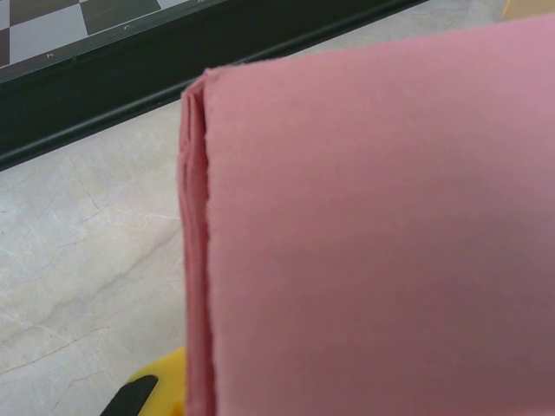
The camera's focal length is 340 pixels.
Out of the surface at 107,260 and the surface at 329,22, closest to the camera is the surface at 107,260.
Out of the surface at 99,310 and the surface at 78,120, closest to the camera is the surface at 99,310.
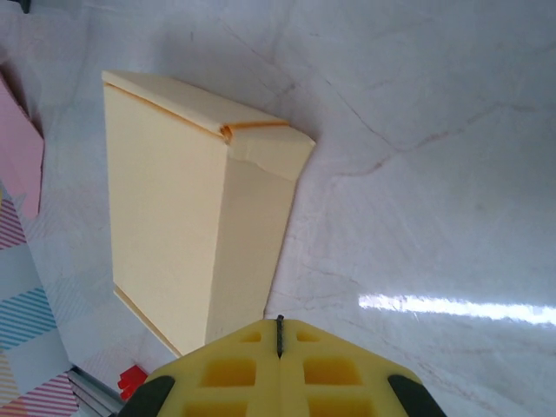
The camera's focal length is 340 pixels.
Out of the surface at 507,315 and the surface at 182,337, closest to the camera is the surface at 507,315.
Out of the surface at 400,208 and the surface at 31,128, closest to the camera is the surface at 400,208.
